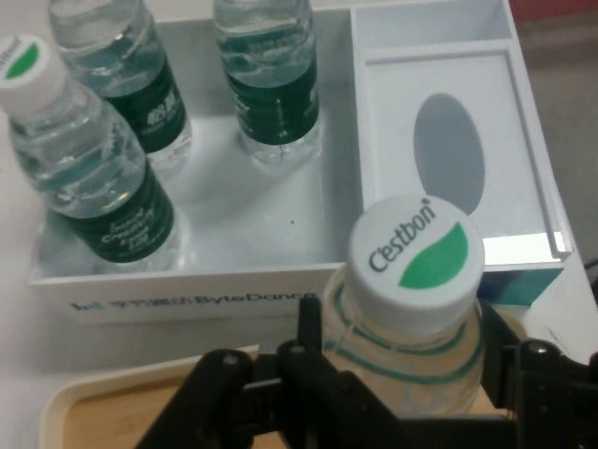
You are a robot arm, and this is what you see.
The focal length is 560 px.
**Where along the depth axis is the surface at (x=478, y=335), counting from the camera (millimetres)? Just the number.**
155

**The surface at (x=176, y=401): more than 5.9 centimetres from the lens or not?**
yes

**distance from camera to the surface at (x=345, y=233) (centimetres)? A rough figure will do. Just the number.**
40

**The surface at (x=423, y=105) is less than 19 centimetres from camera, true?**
no

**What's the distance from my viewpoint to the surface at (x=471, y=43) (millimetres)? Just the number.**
374

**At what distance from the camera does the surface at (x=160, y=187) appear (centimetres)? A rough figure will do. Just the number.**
36

